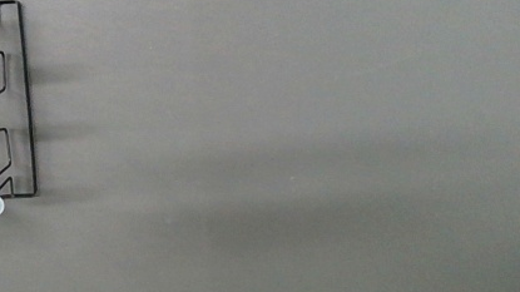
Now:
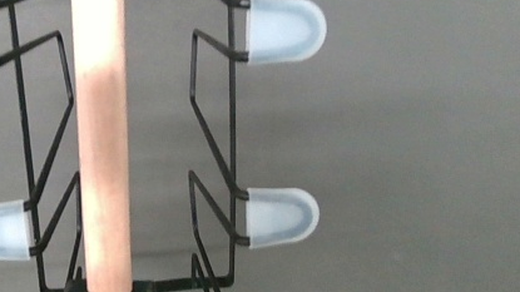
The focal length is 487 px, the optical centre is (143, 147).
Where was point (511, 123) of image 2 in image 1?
[243, 118]
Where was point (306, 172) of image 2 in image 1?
[90, 152]
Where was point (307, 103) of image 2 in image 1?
[86, 99]
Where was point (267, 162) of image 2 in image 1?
[60, 143]
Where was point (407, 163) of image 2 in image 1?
[167, 147]
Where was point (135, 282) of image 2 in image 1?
on the gripper
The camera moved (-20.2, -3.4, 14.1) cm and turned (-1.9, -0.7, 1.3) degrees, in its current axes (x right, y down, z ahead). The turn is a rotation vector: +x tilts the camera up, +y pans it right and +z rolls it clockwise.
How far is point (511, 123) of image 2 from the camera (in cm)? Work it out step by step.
Match in image 1: (243, 118)
Lens distortion: too large to triangulate
Depth by eye ≈ 42.3 cm
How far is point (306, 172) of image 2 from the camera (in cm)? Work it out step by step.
Match in image 1: (90, 152)
Lens distortion: small
Without the rotation = (90, 152) rotated by (1.9, 0.7, -1.3) degrees = (96, 137)
Disparity in x = 96 - 306 = -210 px
Pixels from centre = 96 - 143 = -47 px
Depth = (focal length × move right - pixels from centre × move ahead) / disparity = (487 × (-20.2) - (-47) × 14.1) / (-210) = (-9837.4 - (-662.7)) / (-210) = -9174.7 / (-210) = 43.7 cm
